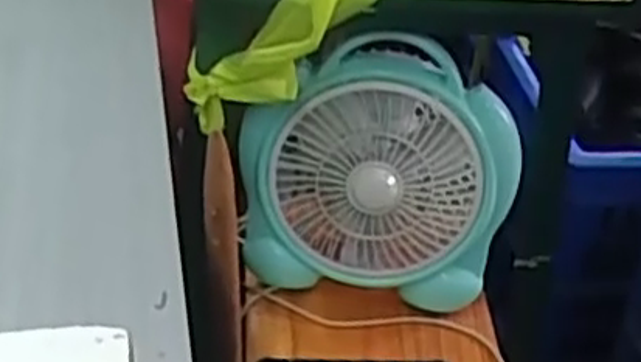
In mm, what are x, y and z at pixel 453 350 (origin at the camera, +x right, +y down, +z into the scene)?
(117, 148, 878)

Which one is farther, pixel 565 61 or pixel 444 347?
pixel 565 61

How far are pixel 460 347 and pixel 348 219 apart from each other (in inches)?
5.90

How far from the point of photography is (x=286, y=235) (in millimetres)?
898

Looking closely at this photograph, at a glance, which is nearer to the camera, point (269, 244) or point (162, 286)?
point (162, 286)

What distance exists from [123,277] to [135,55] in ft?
0.679

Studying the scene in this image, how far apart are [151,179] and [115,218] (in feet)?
0.123

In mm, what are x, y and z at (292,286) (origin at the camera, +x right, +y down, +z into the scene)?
(-25, 96, 920)

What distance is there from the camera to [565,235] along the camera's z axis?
1.075m

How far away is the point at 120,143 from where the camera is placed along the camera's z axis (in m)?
0.585

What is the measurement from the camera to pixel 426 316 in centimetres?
91.1

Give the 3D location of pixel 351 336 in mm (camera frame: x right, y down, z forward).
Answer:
(28, 137, 888)

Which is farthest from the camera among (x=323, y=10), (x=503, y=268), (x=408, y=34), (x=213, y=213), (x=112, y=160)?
(x=503, y=268)

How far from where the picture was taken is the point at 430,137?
84.8cm

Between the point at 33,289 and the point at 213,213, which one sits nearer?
the point at 33,289

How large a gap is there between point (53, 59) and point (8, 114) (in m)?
0.058

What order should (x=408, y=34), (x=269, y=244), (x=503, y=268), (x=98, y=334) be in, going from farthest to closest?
(x=503, y=268), (x=269, y=244), (x=408, y=34), (x=98, y=334)

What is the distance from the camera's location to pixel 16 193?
541 millimetres

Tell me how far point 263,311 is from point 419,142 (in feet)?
0.691

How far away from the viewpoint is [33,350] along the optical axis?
43.8cm

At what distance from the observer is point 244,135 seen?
0.858 meters

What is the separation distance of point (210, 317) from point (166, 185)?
192mm

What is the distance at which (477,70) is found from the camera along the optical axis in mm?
1348
